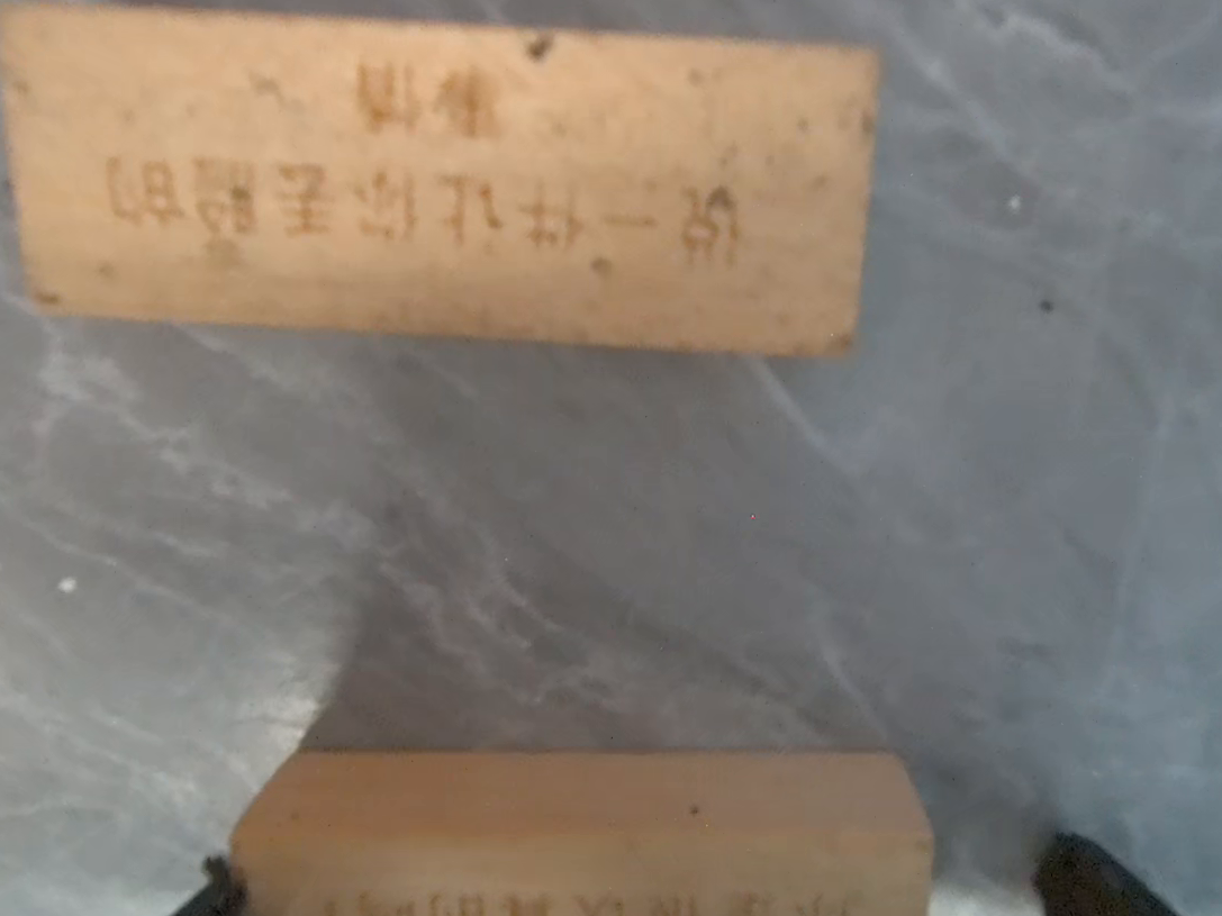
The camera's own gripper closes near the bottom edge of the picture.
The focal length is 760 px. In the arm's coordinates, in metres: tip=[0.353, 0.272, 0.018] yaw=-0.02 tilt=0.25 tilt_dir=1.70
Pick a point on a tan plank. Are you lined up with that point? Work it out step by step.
Tan plank: pixel (596, 189)
Spot straight below the gripper: (664, 880)
Offset right in the image: about -0.005 m
Offset up in the image: about 0.076 m
Image right, in the arm's axes = (cos(yaw), sin(yaw)) = (cos(-0.02), sin(-0.02)) = (1.000, -0.020)
Image up, in the arm's axes = (-sin(yaw), cos(yaw)) = (0.020, 1.000)
Move = offset right * image right + offset up * image up = -0.005 * (1.000, -0.020) + 0.076 * (0.020, 1.000) = (-0.003, 0.076) m
Goal = tip + move = (0.353, 0.272) + (-0.003, 0.076) = (0.350, 0.348) m
Distance to move = sqrt((-0.003)^2 + 0.076^2) = 0.076 m
Lined up (within 0.02 m)? 0.076 >= 0.02, so no
